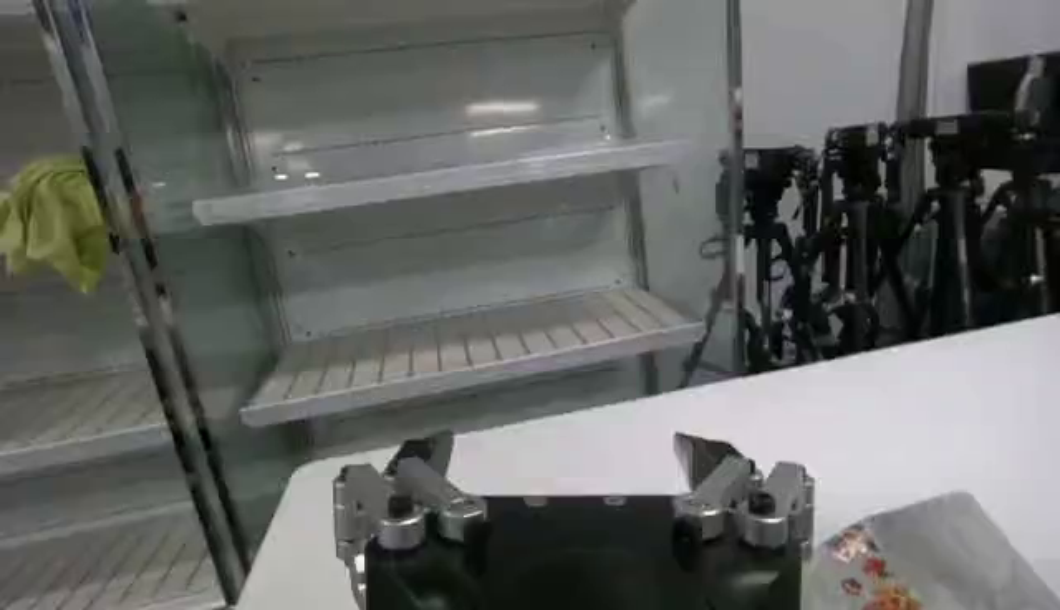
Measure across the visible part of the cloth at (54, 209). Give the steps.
Physical size ≈ 16.9 cm
Opposite edges: (54, 159), (54, 267)
Size in the image = 267 - 159 = 108 px
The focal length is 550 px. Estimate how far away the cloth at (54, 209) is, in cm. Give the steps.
Distance = focal length × physical size / size in the image = 550 × 16.9 / 108 = 86.1 cm
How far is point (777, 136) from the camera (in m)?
1.667
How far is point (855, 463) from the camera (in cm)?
53.5
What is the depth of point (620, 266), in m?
1.437
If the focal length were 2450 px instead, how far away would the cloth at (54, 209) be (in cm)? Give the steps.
Distance = focal length × physical size / size in the image = 2450 × 16.9 / 108 = 383.4 cm
